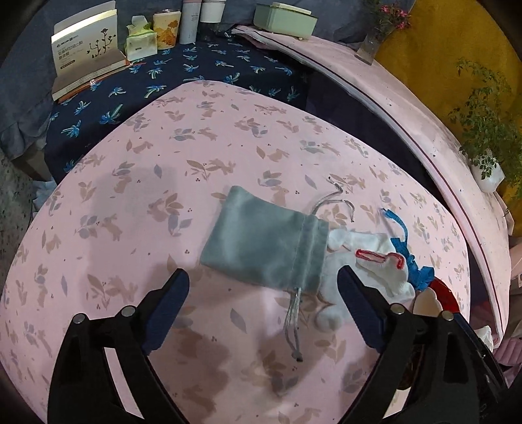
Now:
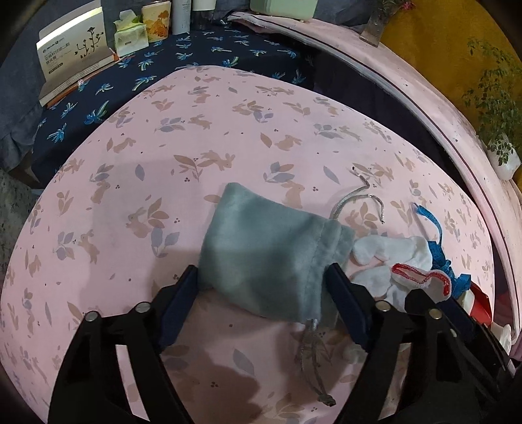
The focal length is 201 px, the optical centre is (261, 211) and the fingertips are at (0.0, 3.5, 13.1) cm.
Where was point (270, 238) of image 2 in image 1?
[265, 228]
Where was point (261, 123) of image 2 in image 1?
[257, 138]
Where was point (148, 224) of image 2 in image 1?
[166, 212]
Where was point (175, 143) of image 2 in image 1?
[187, 150]
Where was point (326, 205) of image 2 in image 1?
[306, 205]
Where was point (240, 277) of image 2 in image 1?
[238, 254]
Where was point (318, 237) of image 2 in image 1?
[301, 229]
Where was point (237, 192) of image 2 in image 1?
[239, 193]
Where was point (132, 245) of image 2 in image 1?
[152, 227]
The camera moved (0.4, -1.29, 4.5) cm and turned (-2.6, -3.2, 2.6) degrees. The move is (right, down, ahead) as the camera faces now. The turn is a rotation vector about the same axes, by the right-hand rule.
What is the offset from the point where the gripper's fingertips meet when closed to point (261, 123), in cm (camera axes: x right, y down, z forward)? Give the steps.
Match in image 1: (257, 138)
Lens distortion: small
With the camera's turn undone = (257, 138) rotated by (2.6, 3.2, -2.6) degrees = (265, 128)
Shift in y = 128 − 123 = 5 px, too small to triangulate
Depth ≈ 18.8 cm
Right of the camera ≈ -0.1 cm
Down from the camera ≈ -8.9 cm
Offset = (right, down, depth) − fingertips = (-0.1, -8.9, 18.8) − (0.0, 3.5, 13.1) = (-0.1, -12.4, 5.7) cm
Would closing now pinch that exact spot? no
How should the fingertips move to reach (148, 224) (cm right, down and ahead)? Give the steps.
Match in image 1: (166, 212)
Lens distortion: too large to triangulate
Depth ≈ 12.6 cm
Right of the camera ≈ -8.0 cm
Down from the camera ≈ 0.9 cm
Offset = (right, down, depth) − fingertips = (-8.0, 0.9, 12.6) − (0.0, 3.5, 13.1) = (-8.0, -2.6, -0.5) cm
Would closing now pinch that exact spot? no
